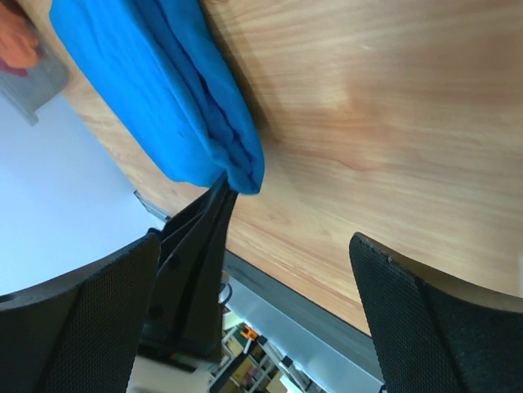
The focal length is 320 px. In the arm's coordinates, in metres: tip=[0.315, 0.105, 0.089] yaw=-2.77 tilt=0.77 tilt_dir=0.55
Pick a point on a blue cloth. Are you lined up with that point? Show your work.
Blue cloth: pixel (148, 53)
Where the gripper would land if it went straight down: (347, 150)
Offset right in the picture ≈ -0.128 m
Offset up in the picture ≈ 0.021 m
Picture right, in the arm's axes = (cos(yaw), sin(yaw)) = (cos(-2.77), sin(-2.77)) = (-0.932, -0.363)
Picture up, in the arm's axes = (-sin(yaw), cos(yaw)) = (0.363, -0.932)
Move = offset right × picture right + offset up × picture up = -0.128 × (-0.932, -0.363) + 0.021 × (0.363, -0.932) = (0.127, 0.027) m
New position = tip + move = (0.315, 0.105) + (0.127, 0.027) = (0.442, 0.132) m
Length of the move = √(0.127² + 0.027²) = 0.130 m
Lined up (within 0.02 m)? 0.130 ≥ 0.02, so no
